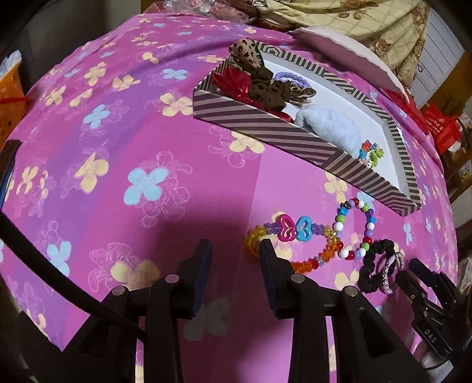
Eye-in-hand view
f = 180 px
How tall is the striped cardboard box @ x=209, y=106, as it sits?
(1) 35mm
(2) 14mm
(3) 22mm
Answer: (1)
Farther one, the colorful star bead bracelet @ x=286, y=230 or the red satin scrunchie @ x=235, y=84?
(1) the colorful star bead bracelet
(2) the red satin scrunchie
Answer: (2)
